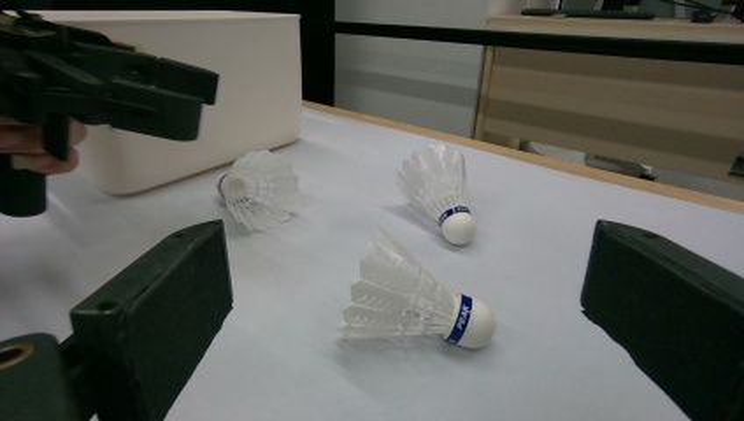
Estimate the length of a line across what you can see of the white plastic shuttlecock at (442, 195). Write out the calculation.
Real size ≈ 4.5 cm
Edges: (423, 215), (463, 176)
Apparent size = √((463 - 423)² + (215 - 176)²) = 56 px
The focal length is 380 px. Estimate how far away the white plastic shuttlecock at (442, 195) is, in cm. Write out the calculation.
Distance = focal length × real size / apparent size = 380 × 4.5 / 56 = 30.5 cm
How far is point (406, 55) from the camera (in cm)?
158.0
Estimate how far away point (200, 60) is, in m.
0.35
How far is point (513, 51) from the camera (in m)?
1.37
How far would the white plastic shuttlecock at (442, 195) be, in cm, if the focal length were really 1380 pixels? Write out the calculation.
Distance = focal length × real size / apparent size = 1380 × 4.5 / 56 = 110.9 cm
